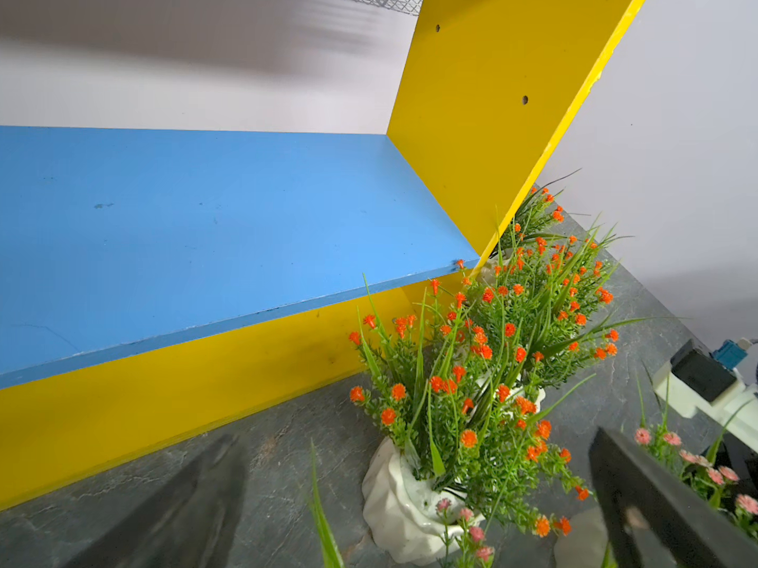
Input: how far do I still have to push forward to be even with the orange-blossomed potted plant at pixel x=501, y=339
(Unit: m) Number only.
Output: 0.15
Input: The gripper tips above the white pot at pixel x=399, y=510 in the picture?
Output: yes
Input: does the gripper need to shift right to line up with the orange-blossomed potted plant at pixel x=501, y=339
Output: yes
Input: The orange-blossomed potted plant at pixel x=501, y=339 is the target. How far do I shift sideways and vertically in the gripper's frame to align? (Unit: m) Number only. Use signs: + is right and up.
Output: 0.07, -0.09
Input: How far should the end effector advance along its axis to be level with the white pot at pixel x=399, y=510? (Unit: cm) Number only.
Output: 8
